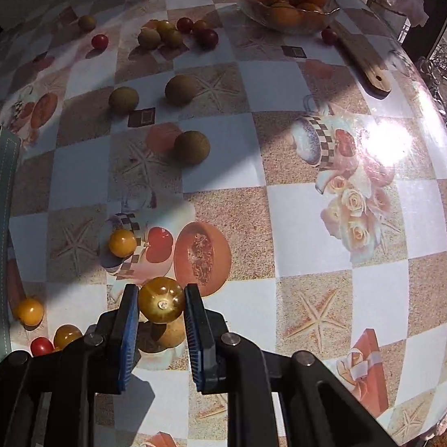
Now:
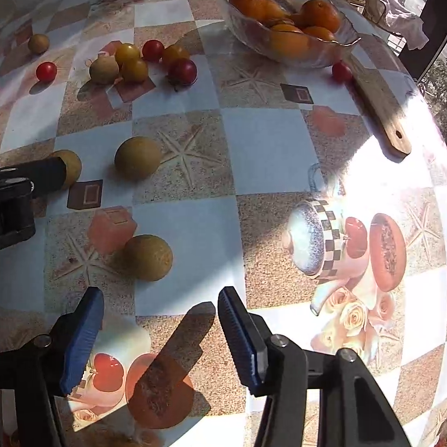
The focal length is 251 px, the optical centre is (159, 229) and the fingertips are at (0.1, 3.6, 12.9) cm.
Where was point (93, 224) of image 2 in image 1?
[149, 135]
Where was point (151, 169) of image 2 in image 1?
[191, 97]
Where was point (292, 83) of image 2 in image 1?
[289, 45]
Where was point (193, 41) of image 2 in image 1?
[214, 18]
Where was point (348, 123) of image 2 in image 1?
[335, 70]
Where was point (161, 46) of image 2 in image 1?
[191, 22]
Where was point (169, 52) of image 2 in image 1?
[197, 26]
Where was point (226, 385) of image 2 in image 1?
[257, 248]
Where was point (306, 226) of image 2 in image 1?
[304, 132]
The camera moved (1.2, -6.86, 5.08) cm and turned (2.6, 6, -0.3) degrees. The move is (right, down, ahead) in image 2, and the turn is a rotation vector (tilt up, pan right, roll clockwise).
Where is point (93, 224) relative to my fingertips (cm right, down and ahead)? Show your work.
Match in image 1: (149, 135)
Lens distortion: too large to triangulate
Depth by eye: about 15.4 cm
Right of the camera: about -4.2 cm
Down from the camera: about -0.3 cm
From the fingertips = (right, down, depth) - fingertips = (-4.2, -0.3, 15.4) - (0.1, 3.6, 12.9) = (-4.3, -3.9, 2.5) cm
If I closed now, would that point be between the fingertips? no
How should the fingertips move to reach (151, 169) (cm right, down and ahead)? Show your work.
Match in image 1: (191, 97)
Lens distortion: too large to triangulate
Depth by eye: about 14.1 cm
Right of the camera = (x - centre x) * depth / focal length = (151 - 159) * 14.1 / 251 = -0.4 cm
Down from the camera = (y - centre y) * depth / focal length = (169 - 229) * 14.1 / 251 = -3.4 cm
From the fingertips = (right, down, depth) - fingertips = (-0.4, -3.4, 14.1) - (0.1, 3.6, 12.9) = (-0.5, -7.0, 1.2) cm
If I closed now, would that point be between the fingertips? no
